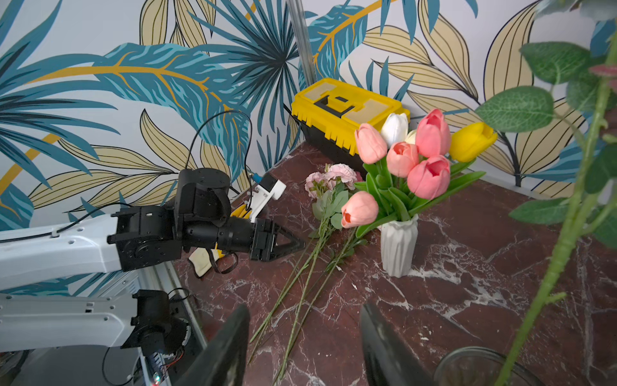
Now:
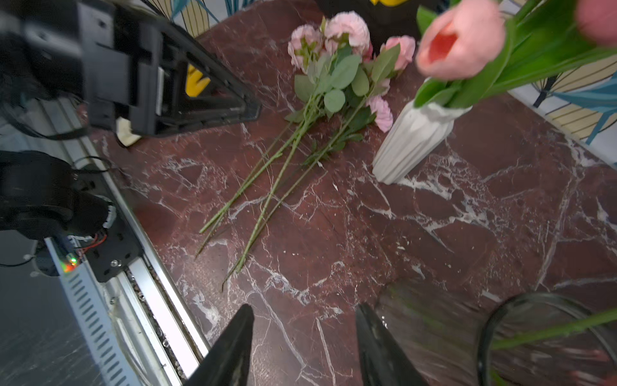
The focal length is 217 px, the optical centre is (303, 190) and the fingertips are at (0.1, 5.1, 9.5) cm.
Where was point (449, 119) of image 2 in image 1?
[406, 226]
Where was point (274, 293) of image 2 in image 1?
out of view
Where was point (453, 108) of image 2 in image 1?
[404, 221]
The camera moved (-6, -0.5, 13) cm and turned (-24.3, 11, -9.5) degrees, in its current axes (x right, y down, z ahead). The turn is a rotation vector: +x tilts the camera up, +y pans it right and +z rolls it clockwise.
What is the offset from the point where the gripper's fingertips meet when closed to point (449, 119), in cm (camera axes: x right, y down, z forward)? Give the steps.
In image 1: (406, 226)
Lens distortion: small
Without the rotation = (406, 226) rotated by (24.3, -11, 9.5) degrees = (360, 146)
Shift in x = 360 - 449 = -89 px
Pixels from centre = 360 - 303 = 57 px
Depth = (focal length * move right - pixels from centre * move ahead) / shift = (217 * (-6) - 57 * 13) / (-89) = (-1302 - 741) / (-89) = -2043 / (-89) = 23.0 cm
Right of the camera: about 15.5 cm
Down from the camera: about -7.0 cm
From the fingertips = (right, down, depth) - fingertips = (15.5, -7.0, 23.0) - (0.1, 5.1, 9.5) = (15.4, -12.1, 13.5) cm
Between the fingers? no
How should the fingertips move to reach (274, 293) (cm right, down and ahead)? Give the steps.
In image 1: out of view, so can't triangulate
Depth: about 33.9 cm
Right of the camera: about -4.4 cm
Down from the camera: about 15.0 cm
From the fingertips = (right, down, depth) - fingertips = (-4.4, 15.0, 33.9) - (0.1, 5.1, 9.5) = (-4.5, 9.9, 24.4) cm
Between the fingers? no
